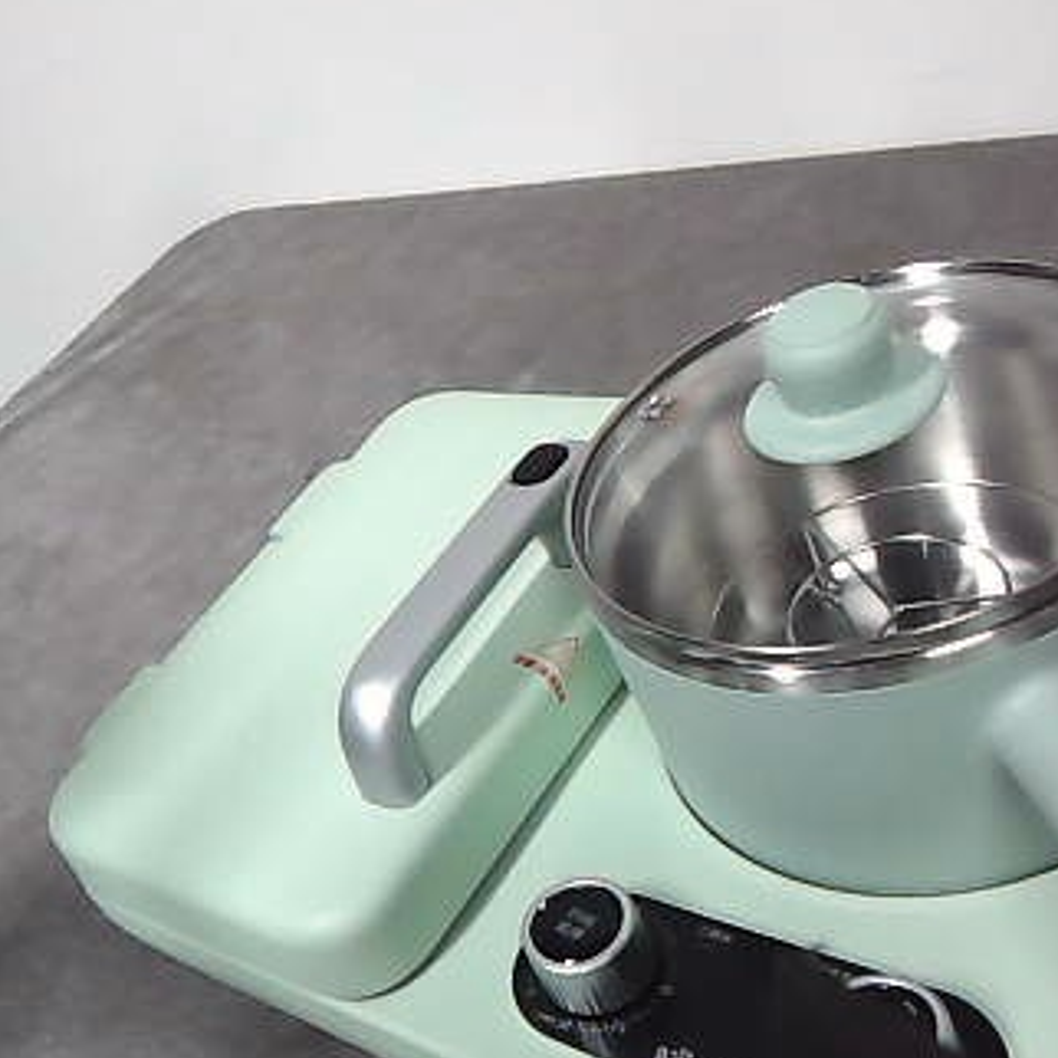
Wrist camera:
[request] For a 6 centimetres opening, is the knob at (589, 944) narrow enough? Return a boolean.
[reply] true
